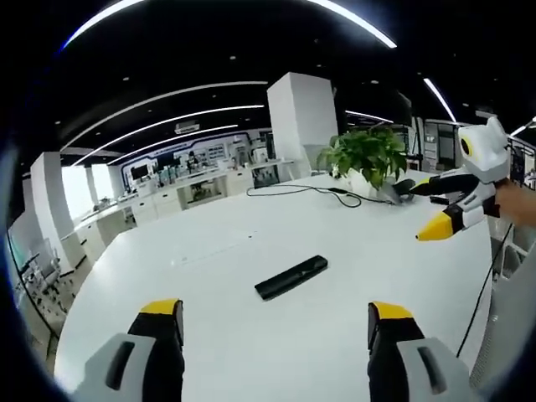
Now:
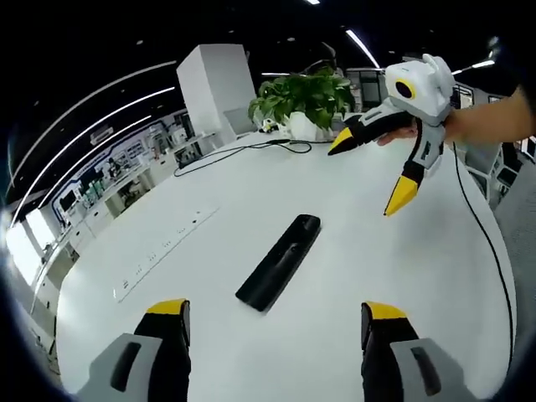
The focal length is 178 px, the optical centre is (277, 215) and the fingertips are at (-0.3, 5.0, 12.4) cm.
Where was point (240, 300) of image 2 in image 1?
[256, 290]
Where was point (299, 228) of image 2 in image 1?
[312, 263]
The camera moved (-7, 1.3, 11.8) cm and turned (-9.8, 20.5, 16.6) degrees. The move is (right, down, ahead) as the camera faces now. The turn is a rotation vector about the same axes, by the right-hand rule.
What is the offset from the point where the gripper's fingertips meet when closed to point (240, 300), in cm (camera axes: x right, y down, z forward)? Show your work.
Match in image 1: (256, 290)
Lens distortion: too large to triangulate
Estimated depth ≈ 17.2 cm
Right of the camera ≈ -4.0 cm
Down from the camera ≈ 9.1 cm
From the fingertips = (right, down, depth) - fingertips = (-4.0, 9.1, 17.2) - (-0.3, 5.0, 12.4) = (-3.7, 4.1, 4.8) cm
Between the fingers? no
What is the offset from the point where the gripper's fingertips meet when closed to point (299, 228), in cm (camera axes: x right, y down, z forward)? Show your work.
Match in image 1: (312, 263)
Lens distortion: small
Corrected for the turn = (312, 263) rotated by (9.8, -20.5, -16.6) degrees = (256, 229)
Shift in x = 256 - 299 = -43 px
Pixels from centre = 256 - 277 = -21 px
Depth = (focal length * move right - pixels from centre * move ahead) / shift = (178 * (-7) - (-21) * 11.8) / (-43) = (-1246 - (-247.8)) / (-43) = -998.2 / (-43) = 23.2 cm
Right of the camera = (x - centre x) * depth / focal length = (299 - 277) * 23.2 / 178 = 2.9 cm
Down from the camera = (y - centre y) * depth / focal length = (228 - 215) * 23.2 / 178 = 1.7 cm
From the fingertips = (right, down, depth) - fingertips = (2.9, 1.7, 23.2) - (-0.3, 5.0, 12.4) = (3.2, -3.3, 10.8) cm
Between the fingers? no
